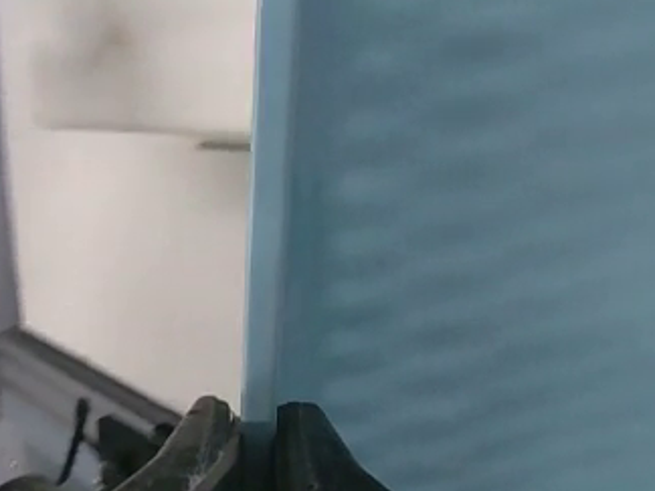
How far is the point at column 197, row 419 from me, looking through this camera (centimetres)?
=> 12.2 centimetres
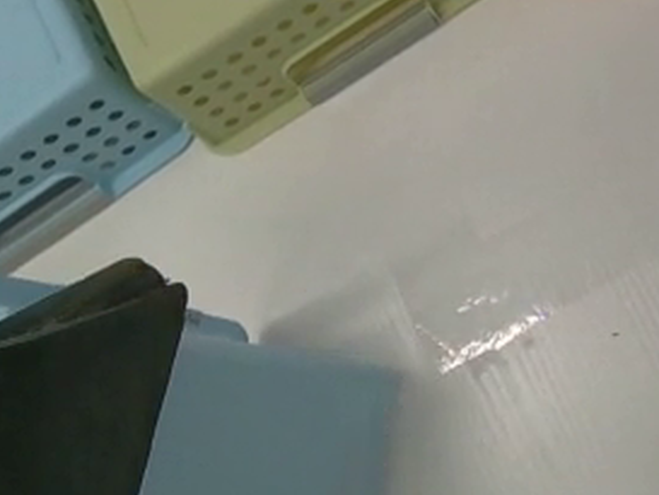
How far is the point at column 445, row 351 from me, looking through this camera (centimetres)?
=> 46.5 centimetres
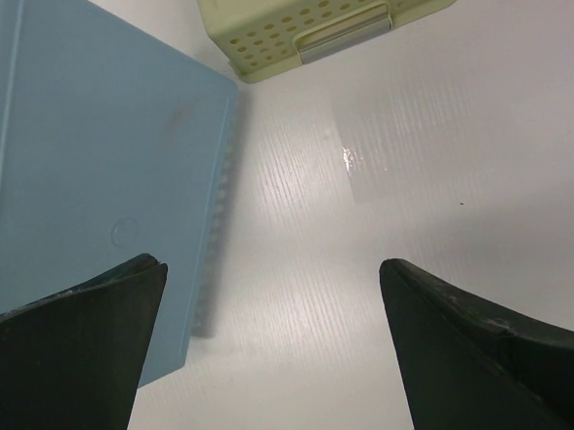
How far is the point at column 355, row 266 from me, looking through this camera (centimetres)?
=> 35.0 centimetres
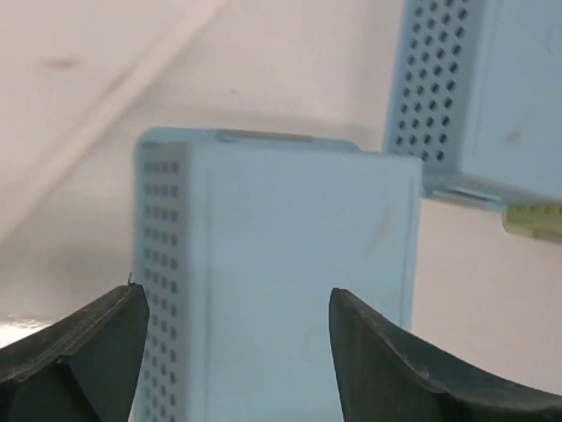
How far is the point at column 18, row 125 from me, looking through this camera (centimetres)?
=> 29.2 centimetres
